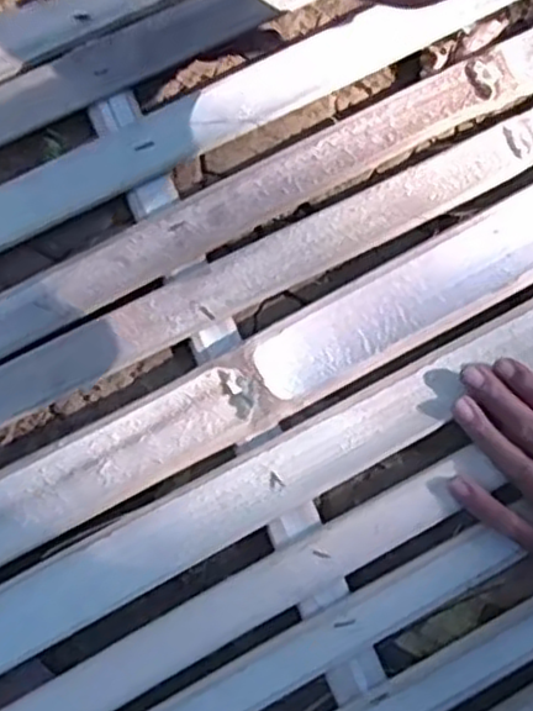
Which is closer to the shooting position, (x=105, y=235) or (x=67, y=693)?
(x=67, y=693)

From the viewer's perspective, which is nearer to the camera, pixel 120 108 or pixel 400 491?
pixel 400 491

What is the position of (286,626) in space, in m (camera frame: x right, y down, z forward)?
(0.012, 0.154, 0.473)

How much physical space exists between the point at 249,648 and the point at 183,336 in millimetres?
187

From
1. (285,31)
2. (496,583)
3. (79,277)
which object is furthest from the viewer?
(285,31)

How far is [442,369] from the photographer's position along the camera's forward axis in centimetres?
49.9

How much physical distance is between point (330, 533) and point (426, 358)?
11.9 cm

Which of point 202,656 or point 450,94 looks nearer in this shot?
point 202,656

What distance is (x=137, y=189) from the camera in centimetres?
54.6

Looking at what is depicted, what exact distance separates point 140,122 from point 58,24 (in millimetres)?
90

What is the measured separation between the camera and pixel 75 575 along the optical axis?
18.80 inches

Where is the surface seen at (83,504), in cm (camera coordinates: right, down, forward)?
(-10.3, 8.6, 48.8)

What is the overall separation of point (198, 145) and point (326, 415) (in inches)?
7.59

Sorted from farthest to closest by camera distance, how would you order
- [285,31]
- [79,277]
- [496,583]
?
[285,31]
[79,277]
[496,583]

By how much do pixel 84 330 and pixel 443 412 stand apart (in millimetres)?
218

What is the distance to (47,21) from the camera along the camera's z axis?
573 millimetres

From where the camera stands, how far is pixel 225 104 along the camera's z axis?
1.812 ft

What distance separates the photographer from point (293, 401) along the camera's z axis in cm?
49.1

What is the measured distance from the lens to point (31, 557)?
19.00 inches

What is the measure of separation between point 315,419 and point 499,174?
196 millimetres

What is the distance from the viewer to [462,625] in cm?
47.2

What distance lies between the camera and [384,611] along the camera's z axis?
1.535 feet

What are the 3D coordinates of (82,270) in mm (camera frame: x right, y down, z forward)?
(-110, -50, 525)
